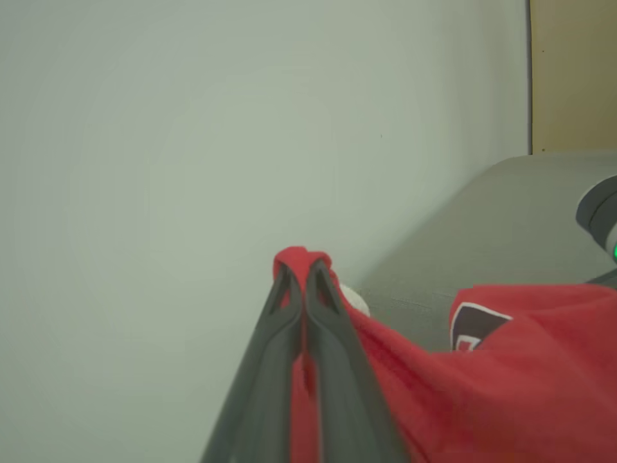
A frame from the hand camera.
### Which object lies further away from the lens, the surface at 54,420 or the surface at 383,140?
The surface at 383,140.

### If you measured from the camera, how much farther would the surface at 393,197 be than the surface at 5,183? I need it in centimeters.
47.8cm.

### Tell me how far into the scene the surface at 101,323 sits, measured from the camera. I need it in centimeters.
38.7cm.

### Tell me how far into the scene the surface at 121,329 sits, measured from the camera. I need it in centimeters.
40.3cm.

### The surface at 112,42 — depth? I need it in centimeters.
34.9cm.

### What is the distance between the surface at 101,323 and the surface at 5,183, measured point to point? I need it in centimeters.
19.1cm.

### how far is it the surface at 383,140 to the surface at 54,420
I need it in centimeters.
74.4cm.

